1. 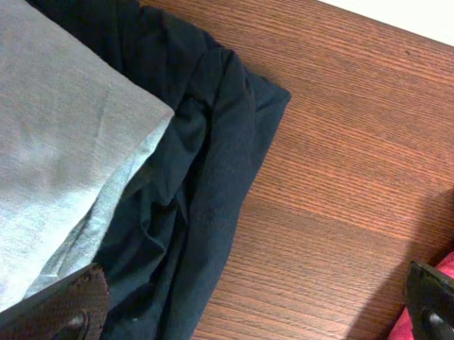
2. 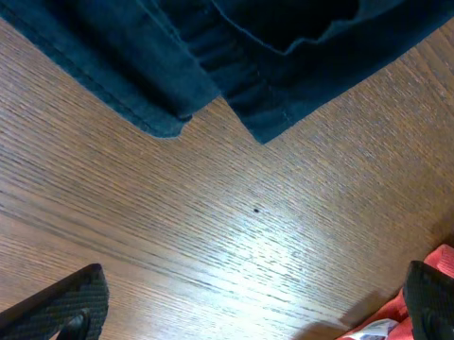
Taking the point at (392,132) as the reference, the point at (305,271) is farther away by 5 cm.
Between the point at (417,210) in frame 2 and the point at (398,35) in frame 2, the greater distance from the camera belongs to the point at (417,210) in frame 2.
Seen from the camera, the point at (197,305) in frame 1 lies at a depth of 17 cm.
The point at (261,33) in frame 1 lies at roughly 22 cm from the camera.
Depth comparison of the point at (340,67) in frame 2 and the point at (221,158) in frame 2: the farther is the point at (221,158) in frame 2.
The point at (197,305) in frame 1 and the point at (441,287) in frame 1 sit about 13 cm from each other.
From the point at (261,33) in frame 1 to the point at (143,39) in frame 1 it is 8 cm.
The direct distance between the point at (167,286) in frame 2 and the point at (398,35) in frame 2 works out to 17 cm.
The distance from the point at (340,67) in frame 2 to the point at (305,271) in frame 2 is 14 cm.
